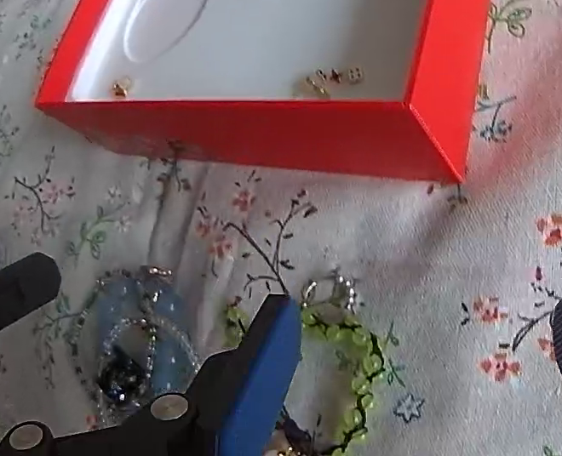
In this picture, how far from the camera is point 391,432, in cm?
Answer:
About 15.5 cm.
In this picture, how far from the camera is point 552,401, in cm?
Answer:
About 13.5 cm.
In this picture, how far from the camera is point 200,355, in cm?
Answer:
About 19.7 cm.
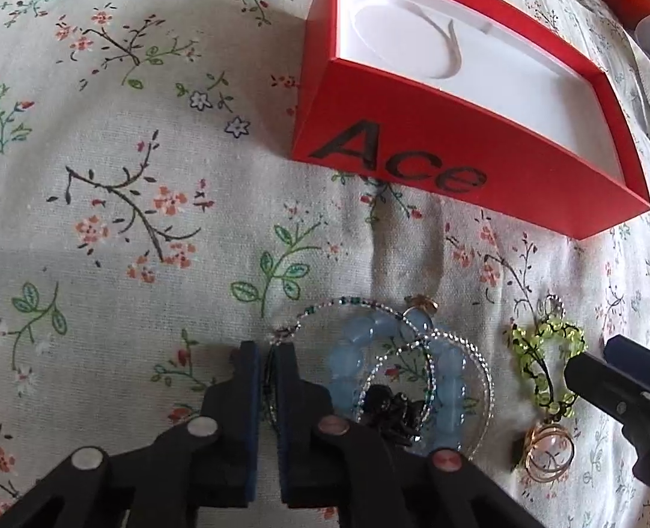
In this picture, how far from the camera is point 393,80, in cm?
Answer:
About 9.4 cm.
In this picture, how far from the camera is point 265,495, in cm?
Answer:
About 10.5 cm.
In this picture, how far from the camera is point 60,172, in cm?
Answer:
About 10.3 cm.
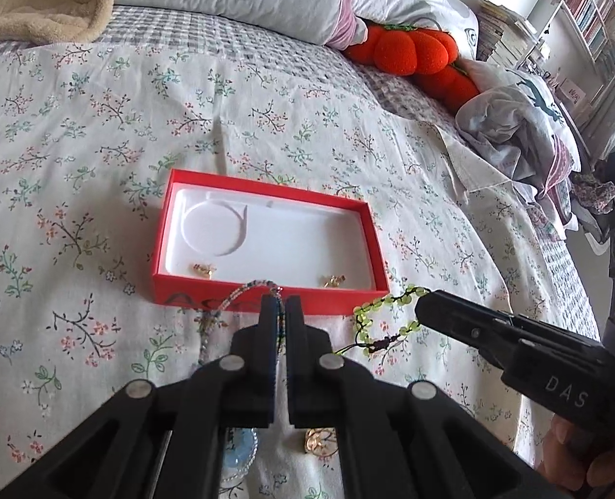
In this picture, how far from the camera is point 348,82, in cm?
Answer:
About 52.0 cm.
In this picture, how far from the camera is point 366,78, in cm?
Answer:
About 68.5 cm.
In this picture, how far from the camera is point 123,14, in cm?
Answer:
About 36.5 cm.
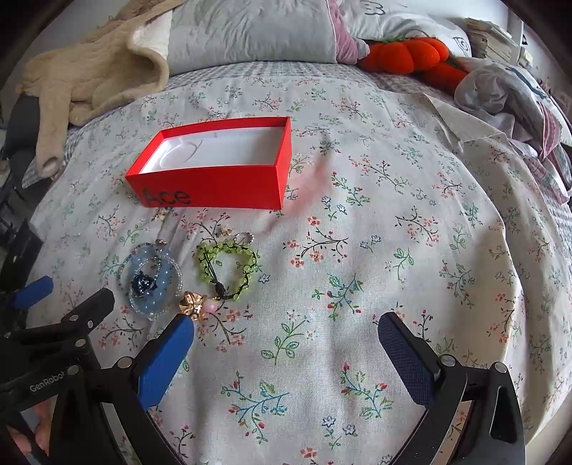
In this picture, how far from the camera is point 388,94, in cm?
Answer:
About 36.5 cm.
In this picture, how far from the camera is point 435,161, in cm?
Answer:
About 26.0 cm.
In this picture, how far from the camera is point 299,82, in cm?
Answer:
About 35.8 cm.
